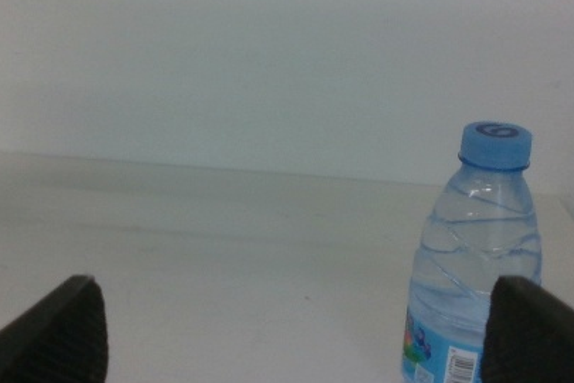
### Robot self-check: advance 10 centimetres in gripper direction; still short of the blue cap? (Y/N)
Y.

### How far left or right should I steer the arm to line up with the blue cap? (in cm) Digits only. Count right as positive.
10.0

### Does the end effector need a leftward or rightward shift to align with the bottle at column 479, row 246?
right

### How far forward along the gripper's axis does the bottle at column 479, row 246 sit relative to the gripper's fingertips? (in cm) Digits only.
17.5

